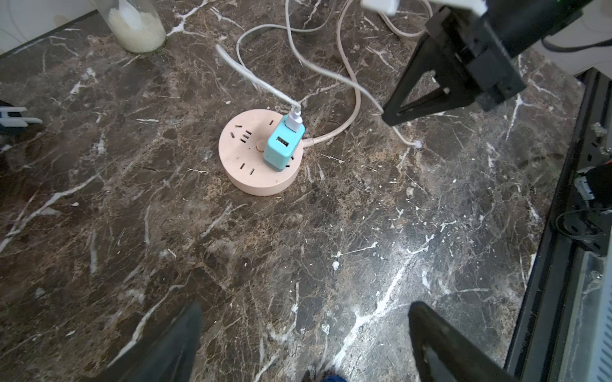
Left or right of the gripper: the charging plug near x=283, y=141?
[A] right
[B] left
B
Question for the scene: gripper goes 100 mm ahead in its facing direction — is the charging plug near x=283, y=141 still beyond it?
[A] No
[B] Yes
B
